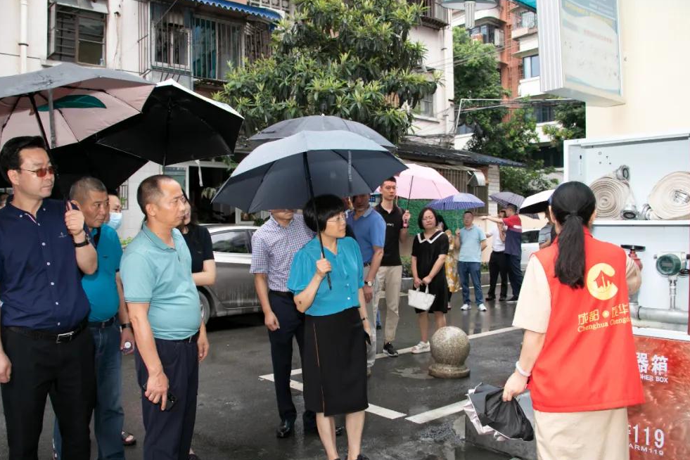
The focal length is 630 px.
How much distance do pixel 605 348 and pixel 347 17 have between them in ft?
34.1

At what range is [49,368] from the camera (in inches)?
127

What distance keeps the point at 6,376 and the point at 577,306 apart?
9.06 ft

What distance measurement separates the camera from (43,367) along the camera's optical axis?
320cm

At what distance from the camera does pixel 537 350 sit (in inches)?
112

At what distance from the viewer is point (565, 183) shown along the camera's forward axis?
3080 mm

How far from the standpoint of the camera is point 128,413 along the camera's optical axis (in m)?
5.36

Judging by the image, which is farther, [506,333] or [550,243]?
[506,333]

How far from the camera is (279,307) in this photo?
4876mm

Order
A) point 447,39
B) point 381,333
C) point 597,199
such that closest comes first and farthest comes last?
1. point 597,199
2. point 381,333
3. point 447,39

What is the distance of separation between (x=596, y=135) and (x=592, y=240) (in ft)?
7.87

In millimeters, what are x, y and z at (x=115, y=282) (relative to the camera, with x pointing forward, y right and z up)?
(3968, -1449, -331)

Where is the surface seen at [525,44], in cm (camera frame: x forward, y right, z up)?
(3630, 1043, 1069)

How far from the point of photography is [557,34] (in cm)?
418

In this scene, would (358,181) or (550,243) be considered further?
(358,181)

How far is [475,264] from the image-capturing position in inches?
454

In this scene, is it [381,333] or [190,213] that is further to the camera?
[381,333]

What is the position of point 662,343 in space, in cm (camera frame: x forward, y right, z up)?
(368, 187, -67)

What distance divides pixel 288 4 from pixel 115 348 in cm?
1468

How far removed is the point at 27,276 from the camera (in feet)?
10.5

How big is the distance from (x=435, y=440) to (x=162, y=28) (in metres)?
12.8

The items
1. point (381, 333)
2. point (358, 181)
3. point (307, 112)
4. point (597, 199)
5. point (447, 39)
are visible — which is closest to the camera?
point (597, 199)

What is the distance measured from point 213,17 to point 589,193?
47.4ft
